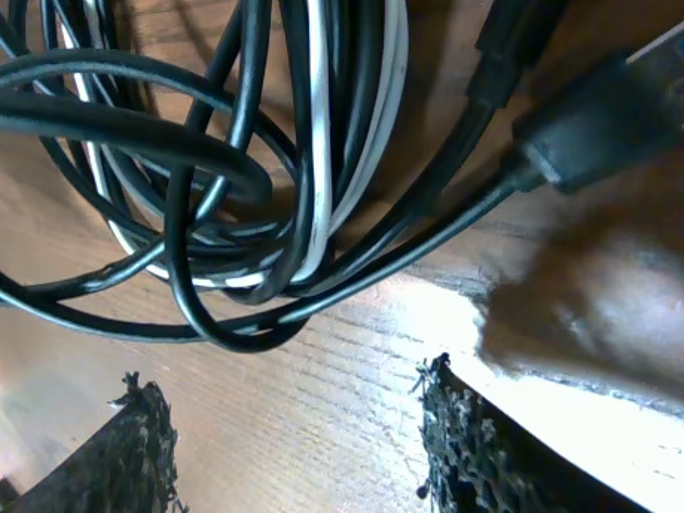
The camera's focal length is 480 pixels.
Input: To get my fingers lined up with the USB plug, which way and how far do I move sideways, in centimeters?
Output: Lining my fingers up with the USB plug takes a sideways move of 5.0 cm to the right.
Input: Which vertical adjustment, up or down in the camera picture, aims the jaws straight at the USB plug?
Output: To aim directly at the USB plug, the end effector must shift, in its own camera frame, up.
